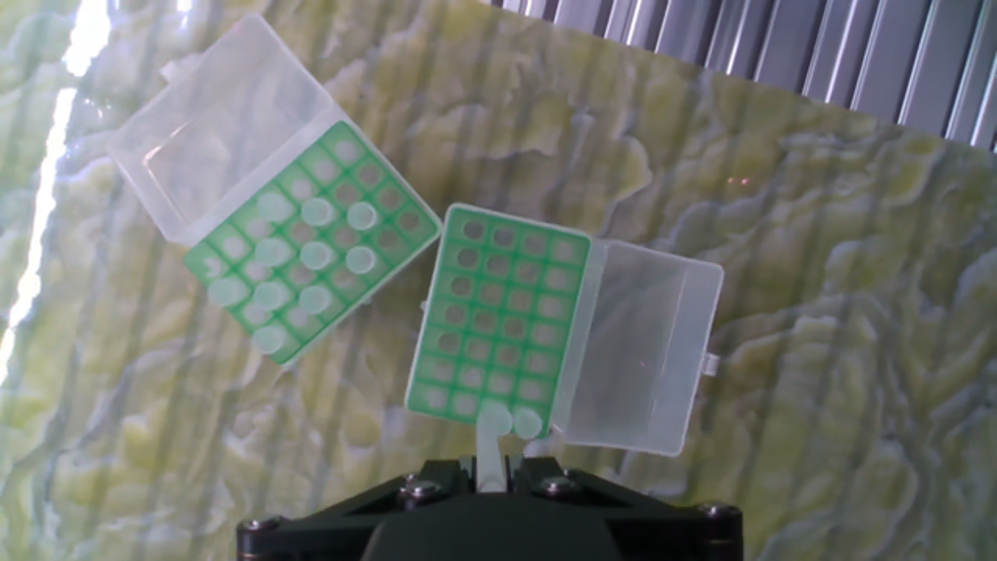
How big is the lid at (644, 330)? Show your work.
Physical span ≈ 14.0 cm
Edge pixels: (618, 446), (663, 253)
Apparent span = √((663 - 618)² + (446 - 253)²) = 198 px
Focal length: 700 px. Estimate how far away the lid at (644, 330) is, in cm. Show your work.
Distance = focal length × physical span / apparent span = 700 × 14.0 / 198 = 49.5 cm
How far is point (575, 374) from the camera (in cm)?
41.3
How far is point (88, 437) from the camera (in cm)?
53.7
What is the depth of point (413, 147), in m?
0.53
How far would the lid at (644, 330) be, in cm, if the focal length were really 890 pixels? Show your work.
Distance = focal length × physical span / apparent span = 890 × 14.0 / 198 = 62.9 cm
